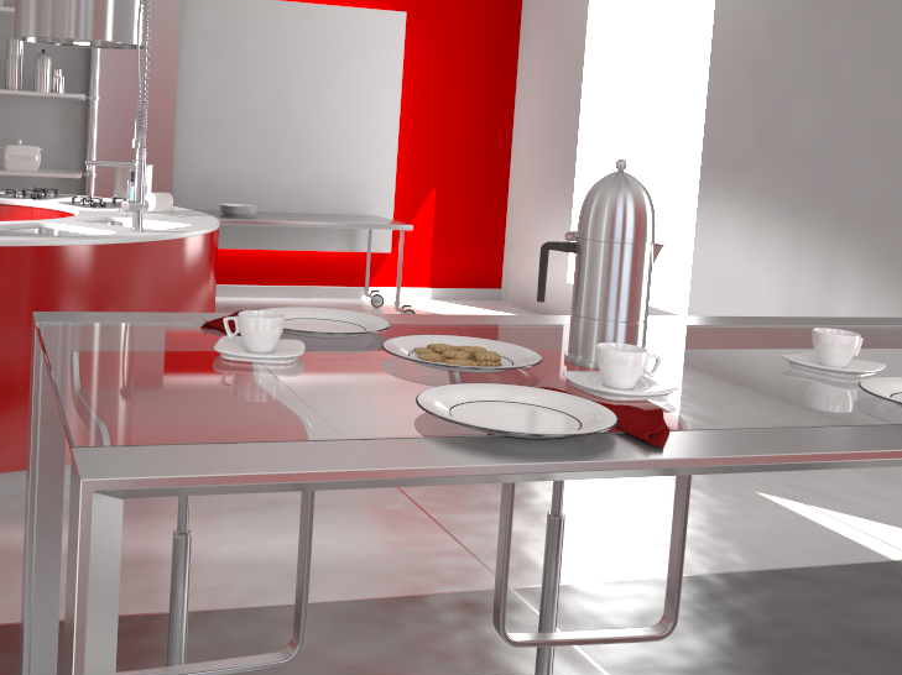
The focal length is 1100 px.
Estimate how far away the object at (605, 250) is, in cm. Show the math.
Endpoints: (620, 159), (591, 368)
Actual size: about 29.4 cm
Size in pixels = sqrt((620 - 591)^2 + (368 - 159)^2) = 211 px
Depth = focal length * actual size / size in pixels = 1100 * 29.4 / 211 = 153.3 cm
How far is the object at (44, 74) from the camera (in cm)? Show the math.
Endpoints: (42, 49), (42, 92)
Actual size: about 27.3 cm
Size in pixels = 92 - 49 = 43 px
Depth = focal length * actual size / size in pixels = 1100 * 27.3 / 43 = 698.4 cm
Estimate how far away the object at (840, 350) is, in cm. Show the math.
Endpoints: (812, 341), (862, 341)
Actual size: about 7.3 cm
Size in pixels = 862 - 812 = 50 px
Depth = focal length * actual size / size in pixels = 1100 * 7.3 / 50 = 160.6 cm
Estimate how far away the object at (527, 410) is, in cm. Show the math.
Endpoints: (416, 398), (615, 422)
Actual size: about 21.9 cm
Size in pixels = sqrt((615 - 416)^2 + (422 - 398)^2) = 200 px
Depth = focal length * actual size / size in pixels = 1100 * 21.9 / 200 = 120.5 cm
